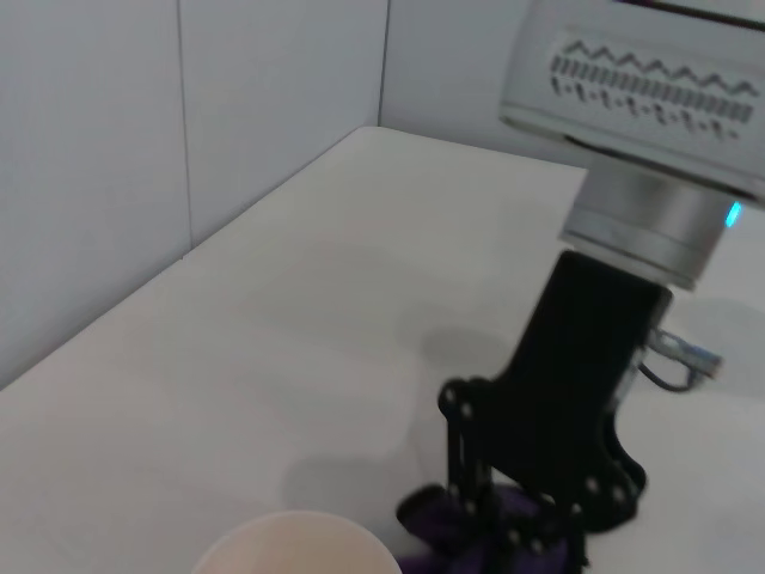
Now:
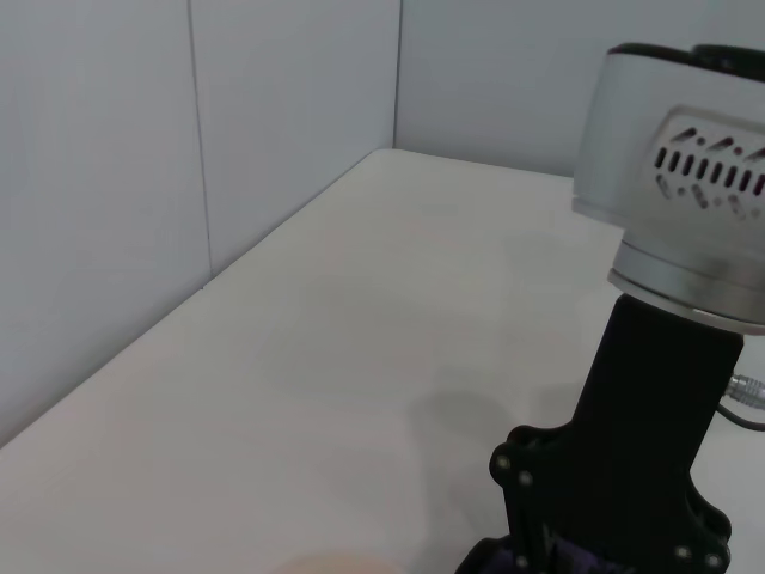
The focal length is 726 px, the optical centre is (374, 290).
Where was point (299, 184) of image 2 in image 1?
[282, 159]
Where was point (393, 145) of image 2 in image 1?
[378, 123]
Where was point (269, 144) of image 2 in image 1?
[253, 116]
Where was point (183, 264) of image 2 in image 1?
[163, 234]
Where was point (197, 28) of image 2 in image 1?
out of view
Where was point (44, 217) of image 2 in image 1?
[25, 180]
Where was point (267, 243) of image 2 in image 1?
[248, 216]
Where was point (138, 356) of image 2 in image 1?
[115, 323]
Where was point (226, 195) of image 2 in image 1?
[208, 166]
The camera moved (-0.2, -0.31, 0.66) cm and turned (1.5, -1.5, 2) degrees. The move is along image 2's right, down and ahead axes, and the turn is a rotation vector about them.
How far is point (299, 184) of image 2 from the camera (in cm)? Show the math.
In image 1: (282, 159)
Lens distortion: small
With the camera's turn undone = (282, 159) rotated by (-1.5, 1.5, -2) degrees = (297, 182)
Parallax in x = 297 − 299 = -2 px, too small to triangulate
Estimated depth ≈ 70.1 cm
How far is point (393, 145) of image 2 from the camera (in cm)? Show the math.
In image 1: (378, 123)
Lens distortion: small
With the camera's turn undone = (378, 123) rotated by (-1.5, 1.5, -2) degrees = (391, 142)
Parallax in y = 142 − 145 = -3 px, too small to triangulate
Estimated depth ≈ 90.8 cm
